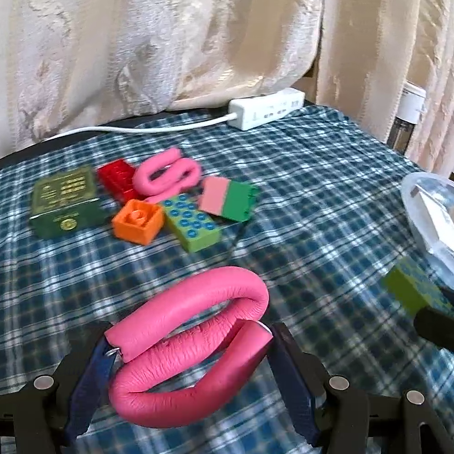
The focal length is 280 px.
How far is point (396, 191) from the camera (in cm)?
29.5
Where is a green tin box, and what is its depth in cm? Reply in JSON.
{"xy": [65, 202], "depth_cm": 23.3}
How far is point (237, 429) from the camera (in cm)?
13.8
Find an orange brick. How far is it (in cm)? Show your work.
Location: (139, 221)
Edges: (115, 215), (161, 227)
Apparent size = sqrt((161 - 115)^2 + (227 - 215)^2) = 48 px
Actual size ≈ 4.0 cm
Distance = focal length * actual size / apparent size = 280 * 4.0 / 48 = 23.3 cm
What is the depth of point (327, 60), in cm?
46.3
